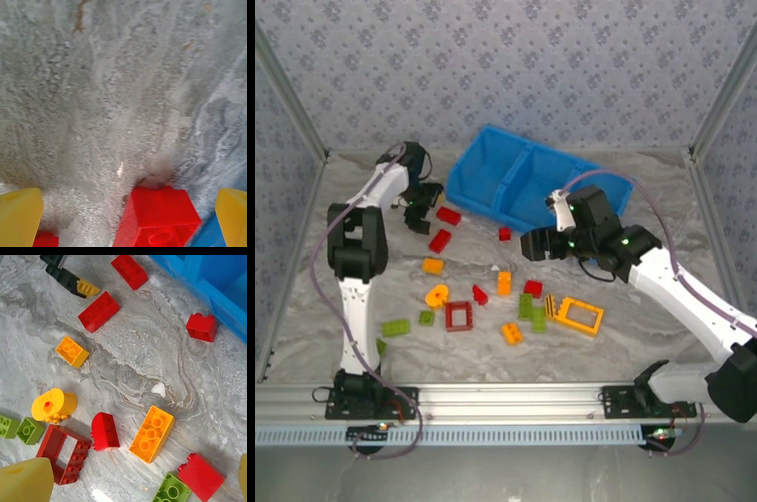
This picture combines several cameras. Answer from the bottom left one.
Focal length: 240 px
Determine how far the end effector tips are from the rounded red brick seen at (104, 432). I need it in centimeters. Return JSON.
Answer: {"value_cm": 22.1}
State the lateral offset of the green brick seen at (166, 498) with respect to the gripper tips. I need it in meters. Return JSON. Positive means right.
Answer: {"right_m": 0.027}
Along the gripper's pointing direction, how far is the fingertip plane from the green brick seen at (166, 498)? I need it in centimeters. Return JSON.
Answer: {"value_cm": 11.5}
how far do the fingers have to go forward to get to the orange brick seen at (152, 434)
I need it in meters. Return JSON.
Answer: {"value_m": 0.164}
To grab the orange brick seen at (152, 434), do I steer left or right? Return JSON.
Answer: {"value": "right"}
